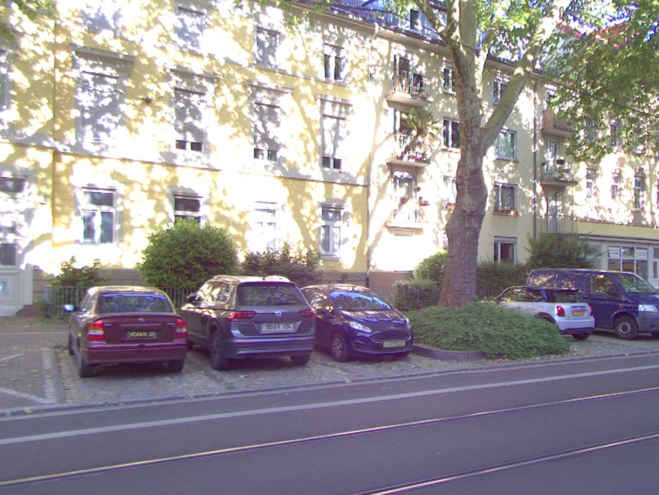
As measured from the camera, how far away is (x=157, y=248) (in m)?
17.3

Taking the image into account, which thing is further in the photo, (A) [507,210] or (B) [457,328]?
(A) [507,210]

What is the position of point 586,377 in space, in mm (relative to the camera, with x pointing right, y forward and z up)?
(4041, 8447, -1947)

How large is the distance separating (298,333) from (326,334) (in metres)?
0.57

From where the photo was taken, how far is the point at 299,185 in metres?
23.5

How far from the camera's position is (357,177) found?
81.5ft

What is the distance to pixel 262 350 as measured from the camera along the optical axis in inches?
380

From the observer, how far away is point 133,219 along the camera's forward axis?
20.3 metres

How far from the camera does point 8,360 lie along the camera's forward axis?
988 cm

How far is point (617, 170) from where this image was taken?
112 feet

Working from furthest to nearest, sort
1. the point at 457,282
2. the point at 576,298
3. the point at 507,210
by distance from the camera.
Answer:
the point at 507,210 > the point at 576,298 > the point at 457,282

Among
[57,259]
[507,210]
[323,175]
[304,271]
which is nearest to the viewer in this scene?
[57,259]

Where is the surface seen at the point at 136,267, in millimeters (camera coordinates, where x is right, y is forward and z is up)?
(-6071, 17692, -613)

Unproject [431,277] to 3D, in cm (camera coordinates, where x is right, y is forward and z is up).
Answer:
(421, 2254, -117)

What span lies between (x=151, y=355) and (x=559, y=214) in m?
27.8

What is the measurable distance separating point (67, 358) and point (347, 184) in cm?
1594

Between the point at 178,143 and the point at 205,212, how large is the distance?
6064mm

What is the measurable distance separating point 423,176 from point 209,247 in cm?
1267

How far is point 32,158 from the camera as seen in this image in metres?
18.3

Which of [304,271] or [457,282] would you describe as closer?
[457,282]

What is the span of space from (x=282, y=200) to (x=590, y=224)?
20078 millimetres

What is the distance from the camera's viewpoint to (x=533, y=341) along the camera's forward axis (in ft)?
39.6

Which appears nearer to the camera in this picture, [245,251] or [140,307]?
[140,307]
